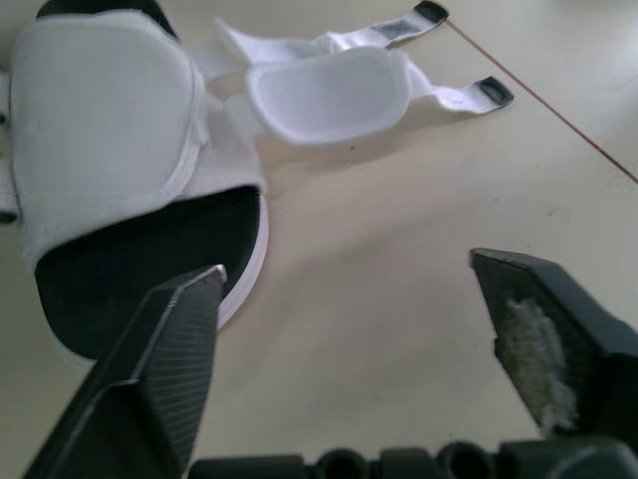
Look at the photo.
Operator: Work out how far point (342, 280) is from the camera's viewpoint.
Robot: That's 163 millimetres.
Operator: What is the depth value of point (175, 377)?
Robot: Its depth is about 68 millimetres.
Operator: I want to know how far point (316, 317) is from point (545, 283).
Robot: Approximately 97 millimetres.
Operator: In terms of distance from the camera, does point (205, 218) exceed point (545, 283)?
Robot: Yes
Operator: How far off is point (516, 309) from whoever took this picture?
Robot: Approximately 79 millimetres.
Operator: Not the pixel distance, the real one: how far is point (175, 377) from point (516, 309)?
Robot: It's about 68 millimetres.
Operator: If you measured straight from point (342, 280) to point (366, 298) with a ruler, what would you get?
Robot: Straight line: 13 millimetres.
